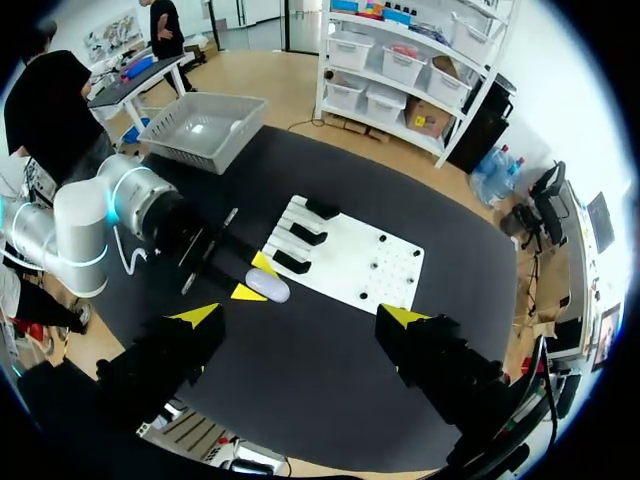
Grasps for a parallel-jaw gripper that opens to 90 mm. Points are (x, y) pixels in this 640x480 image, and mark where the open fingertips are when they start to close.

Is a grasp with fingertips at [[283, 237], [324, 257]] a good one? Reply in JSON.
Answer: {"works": false, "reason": "slips"}

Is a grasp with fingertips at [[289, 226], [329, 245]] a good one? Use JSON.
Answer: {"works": true}

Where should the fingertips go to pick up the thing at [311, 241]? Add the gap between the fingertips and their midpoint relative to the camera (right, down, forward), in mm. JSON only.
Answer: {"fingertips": [[302, 247], [312, 228]], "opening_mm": 41, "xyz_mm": [0, 8, 383]}

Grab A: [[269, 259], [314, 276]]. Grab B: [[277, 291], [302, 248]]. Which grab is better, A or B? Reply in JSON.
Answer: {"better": "A", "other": "blocked"}

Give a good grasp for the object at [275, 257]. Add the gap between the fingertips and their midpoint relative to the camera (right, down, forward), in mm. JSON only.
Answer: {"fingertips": [[270, 263], [313, 268]], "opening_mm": 75, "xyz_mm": [-27, 57, 365]}

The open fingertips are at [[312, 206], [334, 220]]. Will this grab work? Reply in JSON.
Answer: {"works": false, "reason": "too_narrow"}

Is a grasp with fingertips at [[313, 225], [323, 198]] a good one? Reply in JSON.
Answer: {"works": true}

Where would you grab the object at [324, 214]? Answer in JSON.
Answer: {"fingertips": [[302, 201], [343, 221]]}

